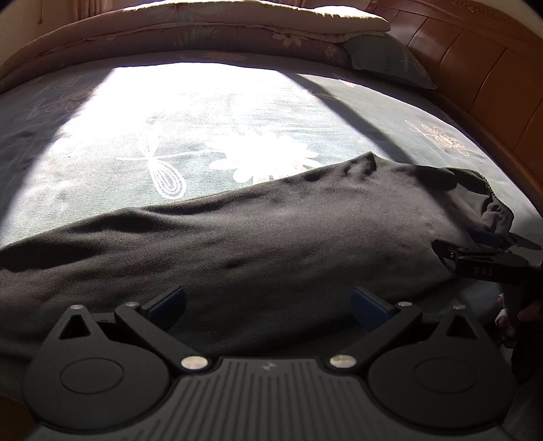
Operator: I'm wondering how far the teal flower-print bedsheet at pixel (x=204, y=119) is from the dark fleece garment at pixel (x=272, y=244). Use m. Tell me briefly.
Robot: That's roughly 0.26 m.
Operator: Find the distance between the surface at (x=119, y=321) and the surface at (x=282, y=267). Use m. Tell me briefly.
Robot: About 0.14 m, straight-line.
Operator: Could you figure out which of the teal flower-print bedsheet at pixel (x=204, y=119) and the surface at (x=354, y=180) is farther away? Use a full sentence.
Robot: The more distant is the teal flower-print bedsheet at pixel (x=204, y=119).
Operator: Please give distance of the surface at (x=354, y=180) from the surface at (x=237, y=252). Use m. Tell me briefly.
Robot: Looks like 0.18 m.
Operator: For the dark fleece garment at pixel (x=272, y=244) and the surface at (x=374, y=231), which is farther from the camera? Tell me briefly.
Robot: The surface at (x=374, y=231) lies farther out.
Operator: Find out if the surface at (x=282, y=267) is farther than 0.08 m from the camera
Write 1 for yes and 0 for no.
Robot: 1
